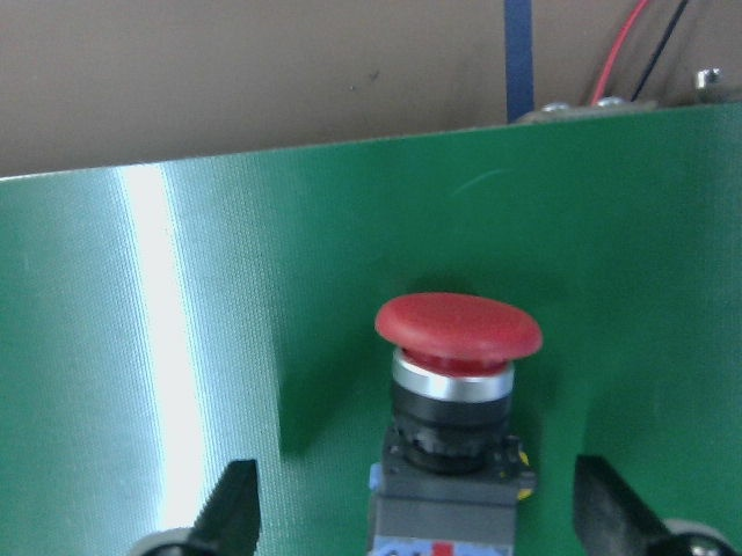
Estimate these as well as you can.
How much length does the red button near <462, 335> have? Roughly 0.040 meters
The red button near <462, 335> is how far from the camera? Roughly 0.128 meters
